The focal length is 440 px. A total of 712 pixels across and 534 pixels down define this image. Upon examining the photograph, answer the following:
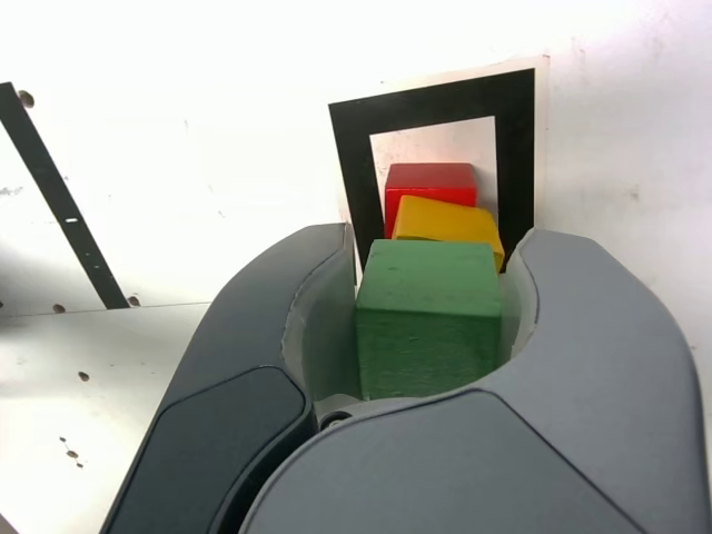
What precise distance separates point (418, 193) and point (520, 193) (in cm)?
6.7

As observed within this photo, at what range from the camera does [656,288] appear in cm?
24.0

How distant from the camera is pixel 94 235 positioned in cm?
27.8

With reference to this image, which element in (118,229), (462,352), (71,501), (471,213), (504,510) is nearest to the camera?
(504,510)

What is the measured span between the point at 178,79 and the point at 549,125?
0.187 meters

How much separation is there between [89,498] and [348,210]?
436 mm

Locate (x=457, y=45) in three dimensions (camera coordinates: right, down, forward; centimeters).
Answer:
(4.8, -10.1, 19.6)

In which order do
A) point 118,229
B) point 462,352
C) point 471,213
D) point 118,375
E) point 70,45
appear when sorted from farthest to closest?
point 118,375
point 118,229
point 70,45
point 471,213
point 462,352

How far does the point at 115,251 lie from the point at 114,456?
0.232m

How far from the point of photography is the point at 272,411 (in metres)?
0.068

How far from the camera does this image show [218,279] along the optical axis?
11.08 inches

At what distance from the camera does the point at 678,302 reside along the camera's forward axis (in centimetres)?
24.2

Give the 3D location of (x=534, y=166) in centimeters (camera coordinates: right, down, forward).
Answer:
(9.2, -5.1, 21.8)

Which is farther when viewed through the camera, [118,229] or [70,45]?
[118,229]

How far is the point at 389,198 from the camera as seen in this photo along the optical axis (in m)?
0.196

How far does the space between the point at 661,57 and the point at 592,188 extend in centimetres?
6.2

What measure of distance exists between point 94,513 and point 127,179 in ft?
1.326

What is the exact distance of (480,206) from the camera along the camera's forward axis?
232 mm

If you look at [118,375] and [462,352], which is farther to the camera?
[118,375]

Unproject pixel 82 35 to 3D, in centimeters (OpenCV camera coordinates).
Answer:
(-13.7, -11.8, 21.8)

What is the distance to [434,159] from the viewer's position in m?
0.223

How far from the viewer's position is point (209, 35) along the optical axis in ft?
0.687

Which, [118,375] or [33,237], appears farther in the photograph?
[118,375]
